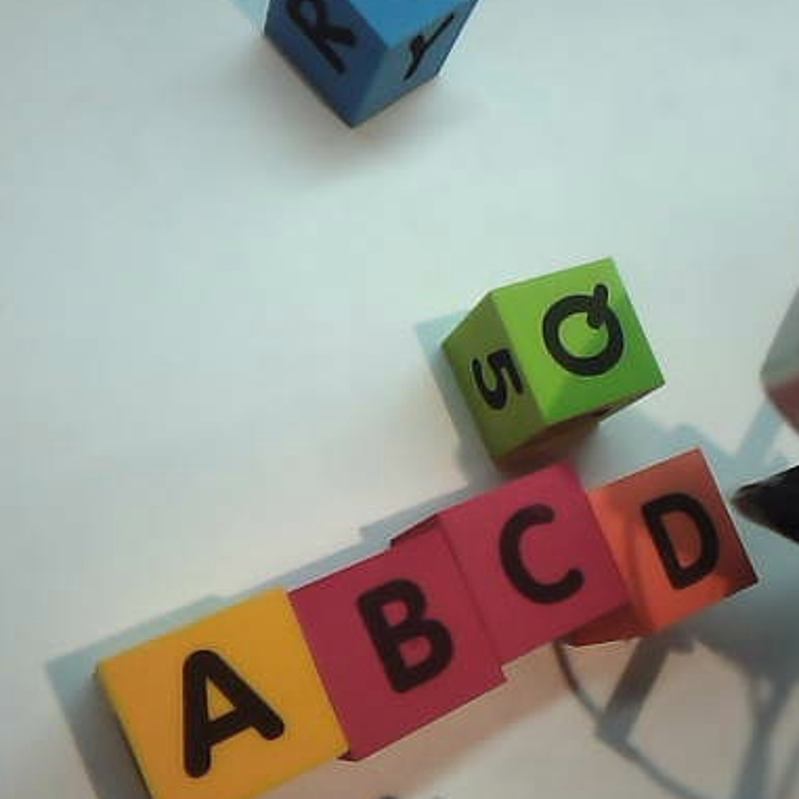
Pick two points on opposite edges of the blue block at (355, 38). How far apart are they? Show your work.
True span ~ 6.8 cm
Endpoints: (271, 38), (454, 38)
Apparent span = 454 - 271 = 183 px
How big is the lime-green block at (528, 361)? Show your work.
True span ~ 7.0 cm
Endpoints: (460, 392), (636, 313)
Apparent span = sqrt((636 - 460)**2 + (392 - 313)**2) = 193 px
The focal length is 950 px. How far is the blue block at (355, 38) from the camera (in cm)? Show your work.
Distance from the camera = focal length * true span / apparent span = 950 * 6.8 / 183 = 35.3 cm
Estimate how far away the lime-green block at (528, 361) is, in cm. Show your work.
Distance from the camera = focal length * true span / apparent span = 950 * 7.0 / 193 = 34.5 cm
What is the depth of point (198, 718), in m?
0.248
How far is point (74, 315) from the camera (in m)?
0.309
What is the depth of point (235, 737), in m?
0.250
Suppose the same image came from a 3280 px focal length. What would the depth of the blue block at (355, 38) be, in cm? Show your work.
Distance from the camera = focal length * true span / apparent span = 3280 * 6.8 / 183 = 121.9 cm
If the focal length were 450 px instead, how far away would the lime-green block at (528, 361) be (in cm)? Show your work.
Distance from the camera = focal length * true span / apparent span = 450 * 7.0 / 193 = 16.3 cm
